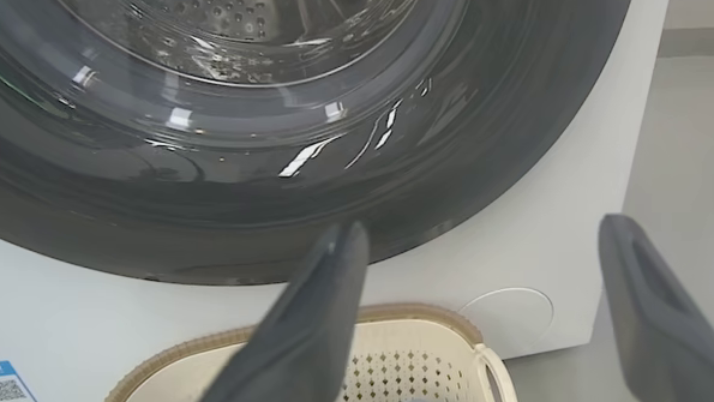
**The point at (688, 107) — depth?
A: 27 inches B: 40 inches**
B: 40 inches

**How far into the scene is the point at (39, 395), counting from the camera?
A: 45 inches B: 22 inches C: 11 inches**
B: 22 inches

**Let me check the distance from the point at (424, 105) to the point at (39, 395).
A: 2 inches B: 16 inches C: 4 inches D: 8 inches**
B: 16 inches

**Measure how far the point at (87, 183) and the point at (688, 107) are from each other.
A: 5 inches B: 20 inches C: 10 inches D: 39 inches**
D: 39 inches

